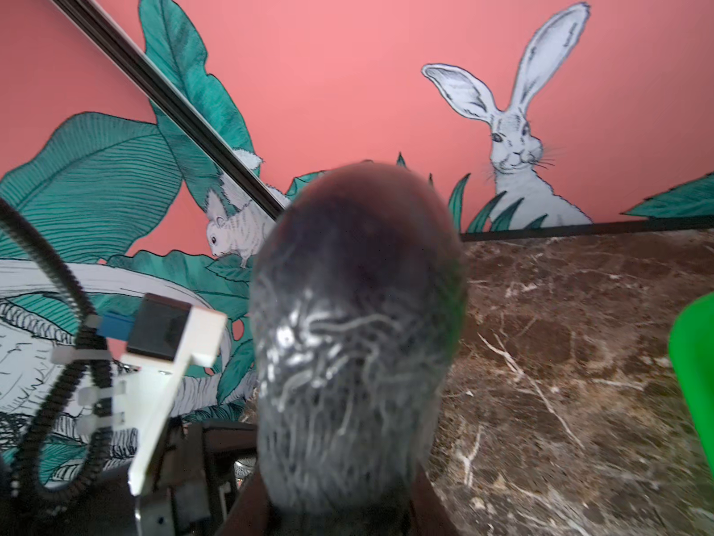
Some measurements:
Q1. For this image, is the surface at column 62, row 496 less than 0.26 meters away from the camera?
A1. Yes

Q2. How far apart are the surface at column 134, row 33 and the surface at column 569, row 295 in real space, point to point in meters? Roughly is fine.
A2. Approx. 0.80 meters

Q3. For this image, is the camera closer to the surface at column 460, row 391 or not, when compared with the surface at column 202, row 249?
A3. Yes

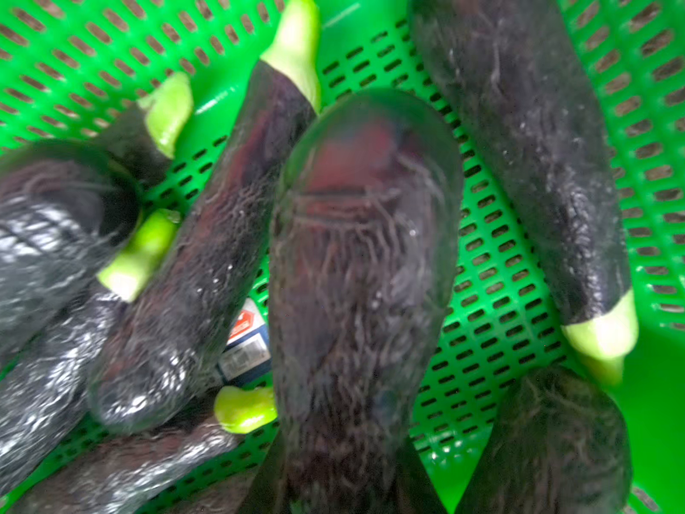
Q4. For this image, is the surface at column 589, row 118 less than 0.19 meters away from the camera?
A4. Yes

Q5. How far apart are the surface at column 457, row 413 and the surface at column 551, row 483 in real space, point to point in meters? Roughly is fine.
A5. Approx. 0.05 meters

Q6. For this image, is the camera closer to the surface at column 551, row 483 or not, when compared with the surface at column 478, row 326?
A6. Yes

